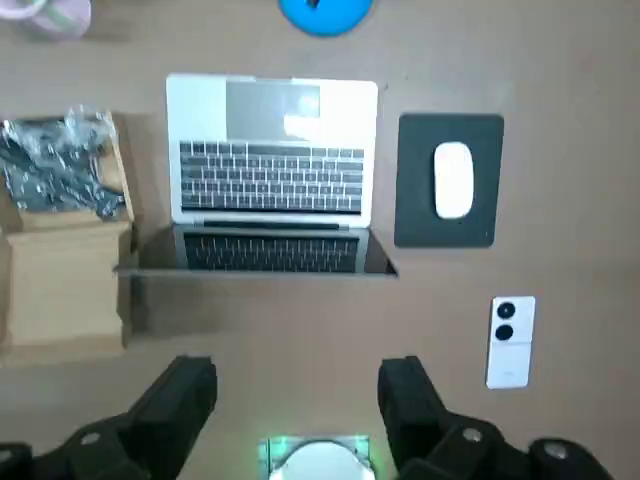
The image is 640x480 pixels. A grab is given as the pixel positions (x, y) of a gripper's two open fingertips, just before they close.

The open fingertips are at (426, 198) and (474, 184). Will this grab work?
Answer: Yes

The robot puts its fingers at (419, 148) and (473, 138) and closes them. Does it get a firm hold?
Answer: No

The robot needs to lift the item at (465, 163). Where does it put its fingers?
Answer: [[424, 190], [475, 181]]

